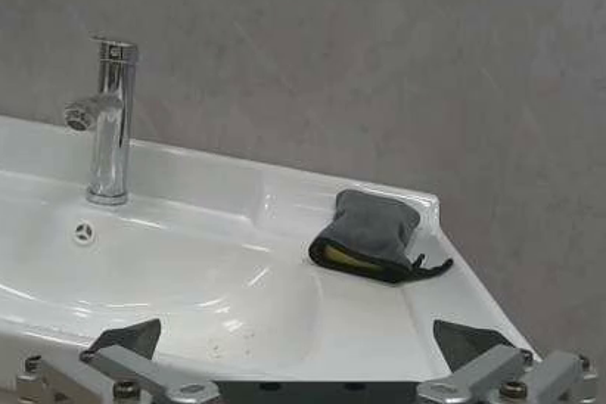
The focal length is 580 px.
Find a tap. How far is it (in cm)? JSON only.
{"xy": [108, 179], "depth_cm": 68.8}
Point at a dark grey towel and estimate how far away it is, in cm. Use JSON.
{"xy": [363, 242], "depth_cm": 58.1}
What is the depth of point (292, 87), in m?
0.724
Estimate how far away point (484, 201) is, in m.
0.735
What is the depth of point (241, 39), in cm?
71.7
